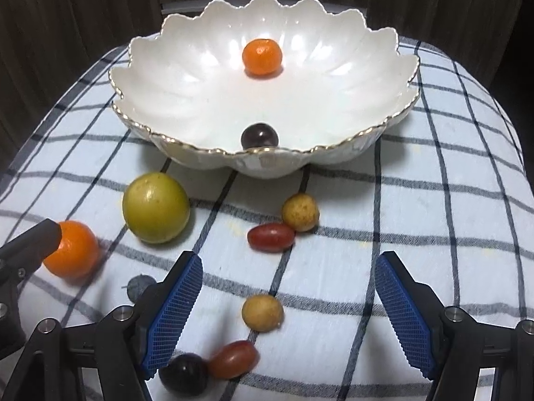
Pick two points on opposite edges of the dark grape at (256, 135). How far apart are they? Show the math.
Physical size ≈ 2.8 cm
Edge pixels: (241, 137), (276, 133)
Apparent size = √((276 - 241)² + (137 - 133)²) = 35 px
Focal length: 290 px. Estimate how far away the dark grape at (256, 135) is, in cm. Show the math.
Distance = focal length · physical size / apparent size = 290 · 2.8 / 35 = 23.2 cm
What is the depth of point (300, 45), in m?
0.337
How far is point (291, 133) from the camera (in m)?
0.255
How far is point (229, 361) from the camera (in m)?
0.128
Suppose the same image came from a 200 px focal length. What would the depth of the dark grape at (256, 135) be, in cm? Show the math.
Distance = focal length · physical size / apparent size = 200 · 2.8 / 35 = 16.0 cm
